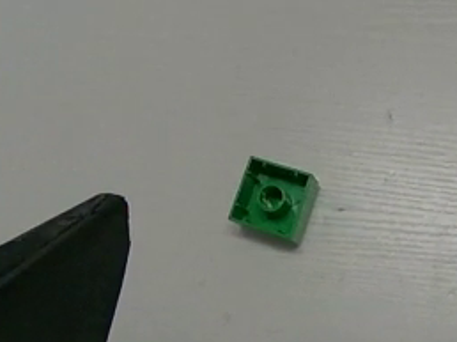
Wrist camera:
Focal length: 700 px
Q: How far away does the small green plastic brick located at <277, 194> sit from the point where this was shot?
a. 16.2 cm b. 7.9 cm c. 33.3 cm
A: c
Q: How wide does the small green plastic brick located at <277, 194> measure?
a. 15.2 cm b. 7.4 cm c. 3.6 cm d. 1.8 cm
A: c
